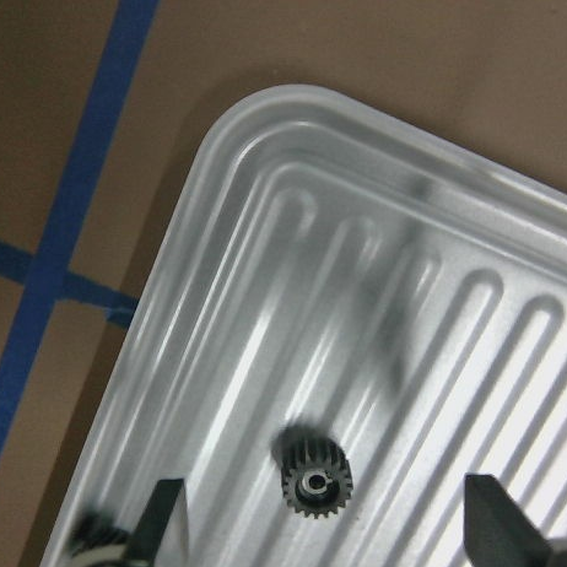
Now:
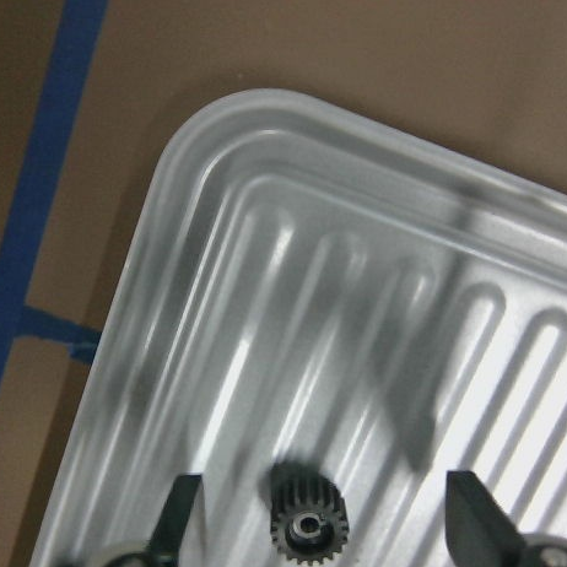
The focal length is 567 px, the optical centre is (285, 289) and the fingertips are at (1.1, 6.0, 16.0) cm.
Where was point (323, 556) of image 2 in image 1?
[328, 510]
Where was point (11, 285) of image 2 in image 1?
[56, 251]
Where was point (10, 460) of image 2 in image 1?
[45, 414]
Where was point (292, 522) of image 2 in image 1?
[301, 478]
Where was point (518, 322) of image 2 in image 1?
[513, 306]
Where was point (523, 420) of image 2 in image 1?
[514, 396]
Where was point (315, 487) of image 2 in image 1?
[323, 448]
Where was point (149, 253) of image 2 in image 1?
[185, 227]
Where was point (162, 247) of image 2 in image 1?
[197, 223]
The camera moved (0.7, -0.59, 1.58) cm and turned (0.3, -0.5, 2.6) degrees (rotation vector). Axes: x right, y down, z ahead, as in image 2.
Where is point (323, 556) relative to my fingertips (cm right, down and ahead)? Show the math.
Same point in image 1: (328, 510)
Lens distortion: small
Corrected for the turn = (328, 510) rotated by (-0.3, 0.5, -2.6) degrees = (343, 511)
Disparity in y = 511 - 556 = -45 px
Pixels from centre = 511 - 289 = 222 px
Depth = (focal length * move down - pixels from centre * move ahead) / disparity = (567 * (-0.59) - 222 * 1.58) / (-45) = (-334.53 - 350.76) / (-45) = -685.29 / (-45) = 15.2 cm
Right of the camera = (x - centre x) * depth / focal length = (323 - 285) * 15.2 / 567 = 1.0 cm
Down from the camera = (y - centre y) * depth / focal length = (556 - 289) * 15.2 / 567 = 7.2 cm
From the fingertips = (right, down, depth) - fingertips = (1.0, 7.2, 15.2) - (1.1, 6.0, 16.0) = (-0.1, 1.2, -0.8) cm
If I closed now, would that point be between the fingertips? maybe
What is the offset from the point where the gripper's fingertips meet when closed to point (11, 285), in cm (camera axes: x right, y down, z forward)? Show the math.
Same point in image 1: (56, 251)
Lens distortion: small
Corrected for the turn = (56, 251) rotated by (-0.3, 0.5, -2.6) degrees = (60, 264)
Disparity in x = 60 - 11 = 49 px
Pixels from centre = 60 - 285 = -225 px
Depth = (focal length * move right - pixels from centre * move ahead) / disparity = (567 * 0.7 - (-225) * 1.58) / 49 = (396.9 - (-355.5)) / 49 = 752.4 / 49 = 15.4 cm
Right of the camera = (x - centre x) * depth / focal length = (11 - 285) * 15.4 / 567 = -7.4 cm
Down from the camera = (y - centre y) * depth / focal length = (285 - 289) * 15.4 / 567 = -0.1 cm
From the fingertips = (right, down, depth) - fingertips = (-7.4, -0.1, 15.4) - (1.1, 6.0, 16.0) = (-8.5, -6.1, -0.6) cm
If I closed now, would that point be between the fingertips? no
